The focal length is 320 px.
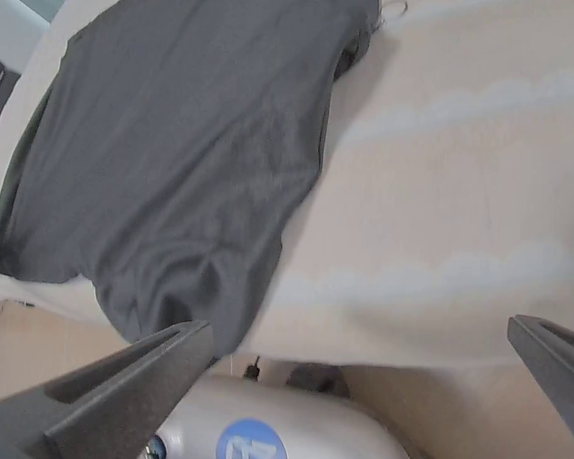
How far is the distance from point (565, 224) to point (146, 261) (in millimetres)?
234

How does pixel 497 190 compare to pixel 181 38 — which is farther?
pixel 181 38

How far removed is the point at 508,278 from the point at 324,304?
87 mm

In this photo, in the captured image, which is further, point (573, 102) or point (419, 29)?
point (419, 29)

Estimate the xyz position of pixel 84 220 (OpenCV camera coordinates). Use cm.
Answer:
(-18.1, -0.2, 27.3)

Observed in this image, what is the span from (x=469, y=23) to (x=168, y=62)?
0.26 meters

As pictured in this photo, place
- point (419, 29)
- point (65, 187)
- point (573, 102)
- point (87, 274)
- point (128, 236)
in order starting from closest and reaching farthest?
point (573, 102), point (419, 29), point (128, 236), point (87, 274), point (65, 187)

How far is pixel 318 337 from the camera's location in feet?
0.56

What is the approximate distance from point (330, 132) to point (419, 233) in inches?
2.91

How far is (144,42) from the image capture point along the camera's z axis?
32.5 centimetres

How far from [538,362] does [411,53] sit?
0.16 meters

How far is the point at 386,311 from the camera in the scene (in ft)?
0.48

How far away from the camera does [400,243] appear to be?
0.14 metres

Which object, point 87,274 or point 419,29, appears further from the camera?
point 87,274

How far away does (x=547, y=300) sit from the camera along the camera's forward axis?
11.0 centimetres

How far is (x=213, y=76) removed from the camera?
230 millimetres

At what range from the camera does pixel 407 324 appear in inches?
5.66

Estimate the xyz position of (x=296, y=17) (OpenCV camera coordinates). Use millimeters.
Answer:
(2, -152, 204)

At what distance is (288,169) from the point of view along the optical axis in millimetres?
173

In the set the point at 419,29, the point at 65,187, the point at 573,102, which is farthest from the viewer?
the point at 65,187

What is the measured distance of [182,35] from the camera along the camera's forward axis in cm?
27.9

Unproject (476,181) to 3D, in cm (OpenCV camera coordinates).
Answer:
(8.3, -1.9, 12.5)

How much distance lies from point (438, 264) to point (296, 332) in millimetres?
84
